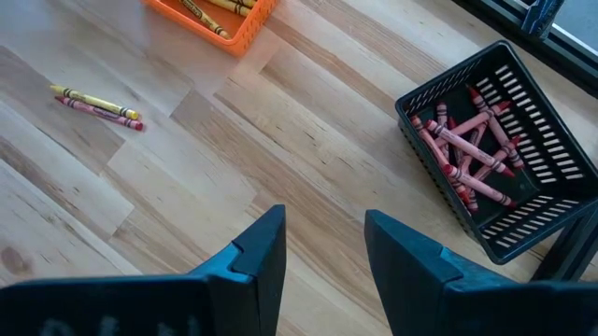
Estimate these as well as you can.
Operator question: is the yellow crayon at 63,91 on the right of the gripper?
No.

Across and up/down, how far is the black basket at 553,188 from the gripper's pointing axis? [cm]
21.9 centimeters right; 5.8 centimeters down.

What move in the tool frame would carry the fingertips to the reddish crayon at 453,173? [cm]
11.9 centimeters right; 4.0 centimeters down; 14.8 centimeters forward.

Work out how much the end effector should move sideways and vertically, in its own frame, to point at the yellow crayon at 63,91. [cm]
25.2 centimeters left; 2.2 centimeters up.

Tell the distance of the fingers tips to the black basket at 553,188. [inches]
10.8 inches.

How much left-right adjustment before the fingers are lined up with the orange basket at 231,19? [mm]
86 millimeters left.

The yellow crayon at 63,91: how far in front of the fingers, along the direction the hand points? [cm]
21.1 centimeters.

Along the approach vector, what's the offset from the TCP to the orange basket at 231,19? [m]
0.248 meters.

